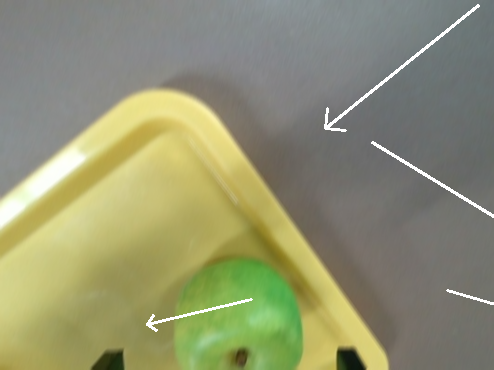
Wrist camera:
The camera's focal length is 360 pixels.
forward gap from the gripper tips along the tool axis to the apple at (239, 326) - 0.027m.
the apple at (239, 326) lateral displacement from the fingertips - 0.003m to the right.
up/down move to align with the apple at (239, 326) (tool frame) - 0.003m up.
